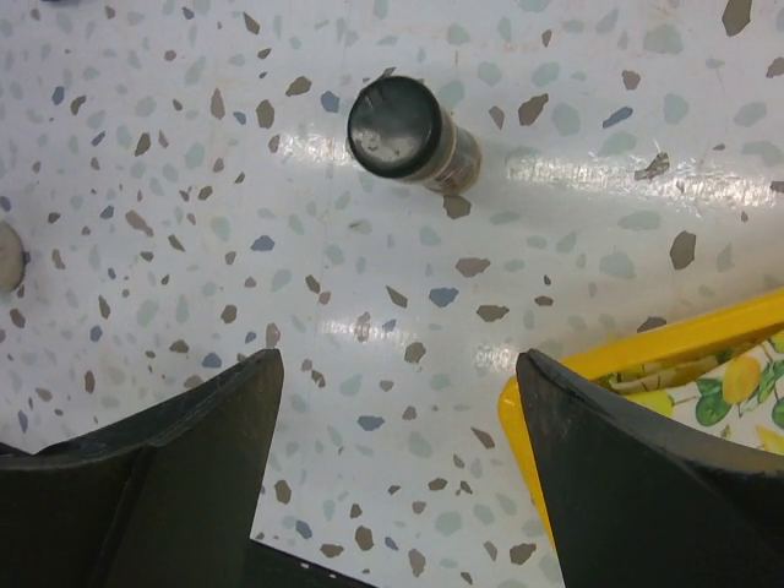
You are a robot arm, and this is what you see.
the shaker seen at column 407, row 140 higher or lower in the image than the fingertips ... higher
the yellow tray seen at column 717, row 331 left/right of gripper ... right
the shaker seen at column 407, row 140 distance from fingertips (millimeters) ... 93
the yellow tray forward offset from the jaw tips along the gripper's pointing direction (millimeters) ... 39
